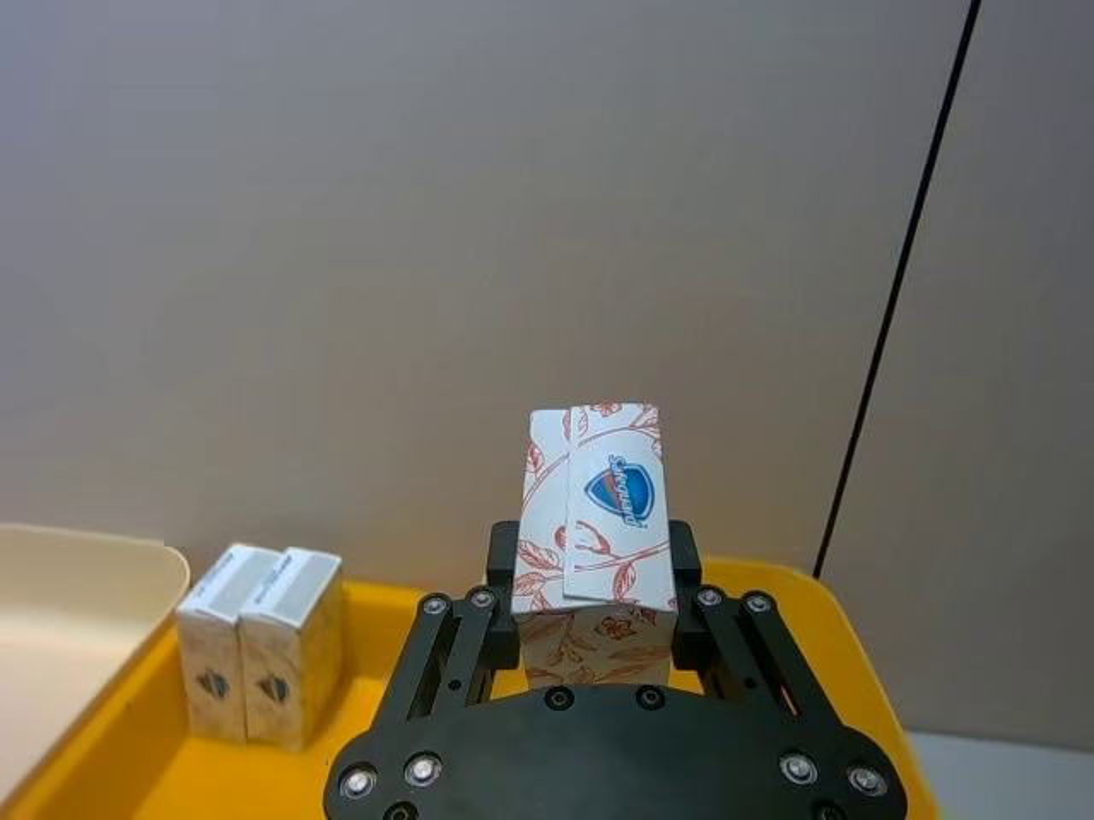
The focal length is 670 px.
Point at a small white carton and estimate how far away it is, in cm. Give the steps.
Position in the image: (594, 590)
Edge pixels: (518, 546), (667, 542)
Apparent span = √((667 − 518)² + (546 − 542)²) = 149 px
Real span ≈ 3.3 cm
Distance = focal length × real span / apparent span = 670 × 3.3 / 149 = 14.8 cm
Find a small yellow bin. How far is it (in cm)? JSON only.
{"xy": [130, 761], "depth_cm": 34.6}
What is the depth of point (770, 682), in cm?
13.9
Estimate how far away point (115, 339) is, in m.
0.382
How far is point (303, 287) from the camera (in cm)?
35.7
